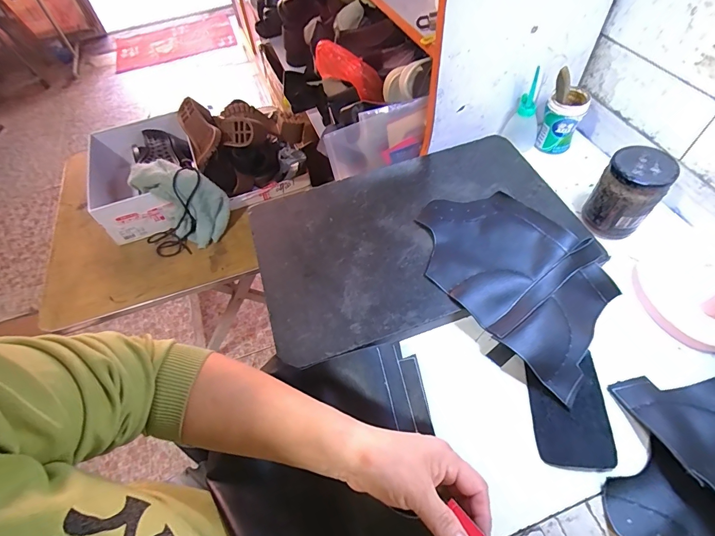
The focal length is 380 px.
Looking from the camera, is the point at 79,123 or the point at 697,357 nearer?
the point at 697,357

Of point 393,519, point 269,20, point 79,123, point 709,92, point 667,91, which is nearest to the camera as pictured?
point 393,519

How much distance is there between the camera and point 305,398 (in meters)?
0.320

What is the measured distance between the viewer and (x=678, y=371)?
1.263ft

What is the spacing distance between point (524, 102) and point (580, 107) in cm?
7.2

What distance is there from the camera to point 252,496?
1.285ft

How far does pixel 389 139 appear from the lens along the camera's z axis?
1.863ft

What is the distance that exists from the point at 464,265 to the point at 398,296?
0.088 metres

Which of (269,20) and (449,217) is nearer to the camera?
(449,217)

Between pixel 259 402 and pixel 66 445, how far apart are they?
0.414 feet

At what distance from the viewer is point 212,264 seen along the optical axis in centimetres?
79.9

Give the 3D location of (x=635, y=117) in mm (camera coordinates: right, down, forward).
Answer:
(387, -210, 523)

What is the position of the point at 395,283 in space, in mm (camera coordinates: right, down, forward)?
(44, 19, 444)

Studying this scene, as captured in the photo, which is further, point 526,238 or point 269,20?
point 269,20

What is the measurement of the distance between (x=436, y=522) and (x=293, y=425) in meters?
0.126

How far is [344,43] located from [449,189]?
0.427 m

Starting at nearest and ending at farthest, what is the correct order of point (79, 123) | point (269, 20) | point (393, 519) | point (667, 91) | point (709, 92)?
1. point (393, 519)
2. point (709, 92)
3. point (667, 91)
4. point (269, 20)
5. point (79, 123)

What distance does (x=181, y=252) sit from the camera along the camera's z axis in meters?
0.820

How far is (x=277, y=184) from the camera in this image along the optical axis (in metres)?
0.881

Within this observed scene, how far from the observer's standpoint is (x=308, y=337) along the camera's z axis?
16.37 inches

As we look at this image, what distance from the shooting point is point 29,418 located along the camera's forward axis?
196 mm

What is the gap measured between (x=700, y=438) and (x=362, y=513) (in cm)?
32.3

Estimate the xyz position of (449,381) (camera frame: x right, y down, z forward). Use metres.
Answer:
(0.126, 0.156, 0.516)
